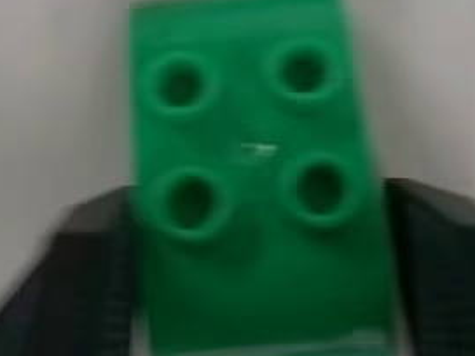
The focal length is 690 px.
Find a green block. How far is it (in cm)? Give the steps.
Pixel: (262, 225)
Edges: (136, 206), (379, 180)
Span in the image = sqrt((379 - 136)^2 + (206 - 180)^2) = 244 px
Physical span: about 3.1 cm
Distance from the camera = focal length * physical span / span in the image = 690 * 3.1 / 244 = 8.8 cm
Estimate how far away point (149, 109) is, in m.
0.09
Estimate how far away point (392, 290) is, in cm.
8.4
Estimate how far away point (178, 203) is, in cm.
8.7
